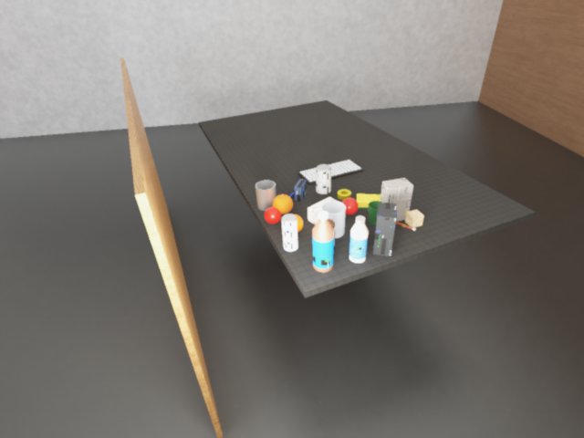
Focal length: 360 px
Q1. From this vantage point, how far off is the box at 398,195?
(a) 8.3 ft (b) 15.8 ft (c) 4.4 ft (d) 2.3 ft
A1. (c)

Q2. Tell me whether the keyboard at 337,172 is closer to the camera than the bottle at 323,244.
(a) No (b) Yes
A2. (a)

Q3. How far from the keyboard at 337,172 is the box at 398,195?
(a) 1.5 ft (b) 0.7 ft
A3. (a)

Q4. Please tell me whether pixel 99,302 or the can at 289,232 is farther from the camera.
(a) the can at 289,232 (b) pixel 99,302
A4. (b)

